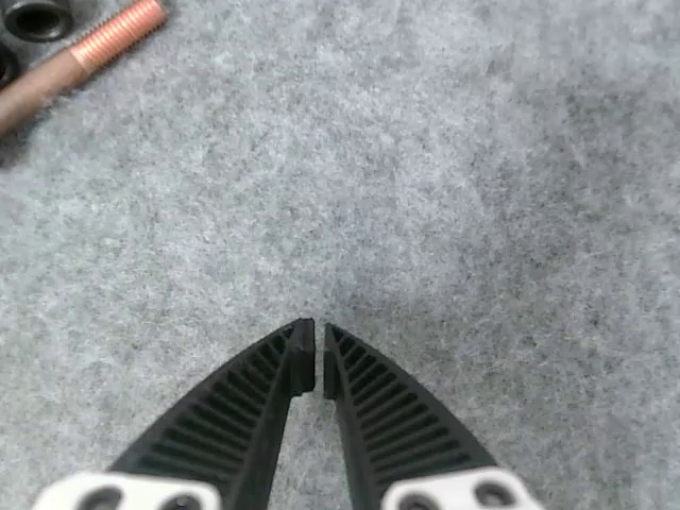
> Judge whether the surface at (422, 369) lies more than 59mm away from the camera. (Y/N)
Y
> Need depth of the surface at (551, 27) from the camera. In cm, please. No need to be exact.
approximately 15cm
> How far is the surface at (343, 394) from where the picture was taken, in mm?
approximately 103mm
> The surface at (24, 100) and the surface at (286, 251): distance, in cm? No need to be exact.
approximately 8cm
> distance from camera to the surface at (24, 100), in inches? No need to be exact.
approximately 5in
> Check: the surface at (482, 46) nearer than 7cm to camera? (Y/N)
N
